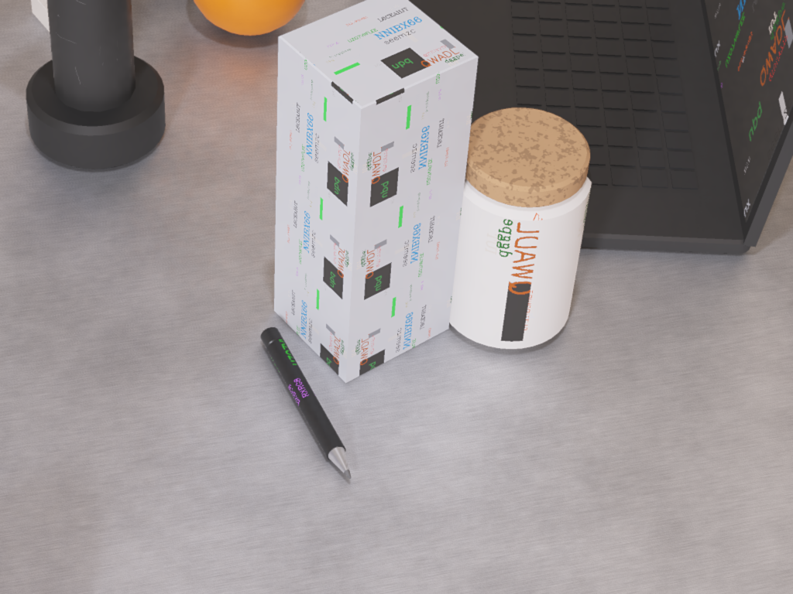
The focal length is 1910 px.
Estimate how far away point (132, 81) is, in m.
1.193
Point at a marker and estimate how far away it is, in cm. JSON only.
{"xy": [305, 398], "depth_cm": 105.8}
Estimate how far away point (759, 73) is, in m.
1.177
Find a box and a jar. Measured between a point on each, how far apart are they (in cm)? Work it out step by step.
Box: at (369, 180), depth ≈ 98.0 cm
Jar: at (520, 227), depth ≈ 103.4 cm
Difference in the image plane ≈ 8.4 cm
Depth difference = 103.4 - 98.0 = 5.4 cm
Straight-line distance = √(difference in the image plane² + depth difference²) = √(8.4² + 5.4²) = 10.0 cm
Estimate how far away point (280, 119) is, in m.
1.013
